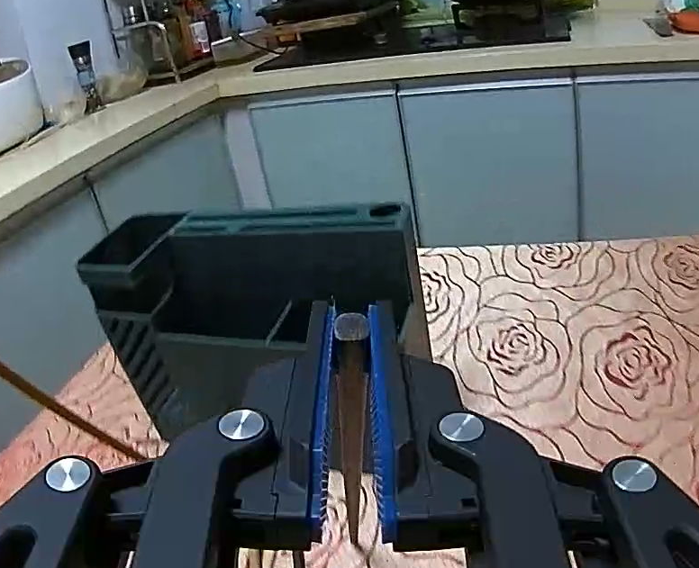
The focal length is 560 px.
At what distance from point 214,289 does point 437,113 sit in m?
0.840

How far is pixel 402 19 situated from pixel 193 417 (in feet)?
4.666

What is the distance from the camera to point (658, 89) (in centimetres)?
88.6

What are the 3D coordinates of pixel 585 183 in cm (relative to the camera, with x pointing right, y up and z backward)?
(48.2, 19.2, -104.5)

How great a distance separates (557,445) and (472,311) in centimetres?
17.1

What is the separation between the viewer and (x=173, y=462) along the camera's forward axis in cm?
6.8

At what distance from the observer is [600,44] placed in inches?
35.86

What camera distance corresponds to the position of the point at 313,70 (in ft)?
3.635

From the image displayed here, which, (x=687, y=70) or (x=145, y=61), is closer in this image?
(x=687, y=70)

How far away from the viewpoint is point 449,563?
0.287 m

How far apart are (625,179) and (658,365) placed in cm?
76.3

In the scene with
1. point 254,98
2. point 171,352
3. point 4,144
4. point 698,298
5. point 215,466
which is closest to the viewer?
point 215,466

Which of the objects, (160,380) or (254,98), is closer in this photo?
(160,380)

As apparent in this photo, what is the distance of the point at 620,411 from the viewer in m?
0.348

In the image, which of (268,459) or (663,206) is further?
(663,206)

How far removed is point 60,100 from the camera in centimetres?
120.5

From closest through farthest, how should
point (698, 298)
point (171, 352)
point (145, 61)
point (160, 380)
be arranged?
point (171, 352) < point (160, 380) < point (698, 298) < point (145, 61)

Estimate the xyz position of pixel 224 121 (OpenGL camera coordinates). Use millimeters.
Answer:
(-301, 384, -1264)

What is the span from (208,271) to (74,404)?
233 millimetres

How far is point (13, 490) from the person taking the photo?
1.216ft

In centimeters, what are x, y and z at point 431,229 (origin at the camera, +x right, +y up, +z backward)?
(18.3, 12.0, -123.5)

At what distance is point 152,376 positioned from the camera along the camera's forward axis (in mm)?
367

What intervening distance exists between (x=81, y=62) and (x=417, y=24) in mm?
883
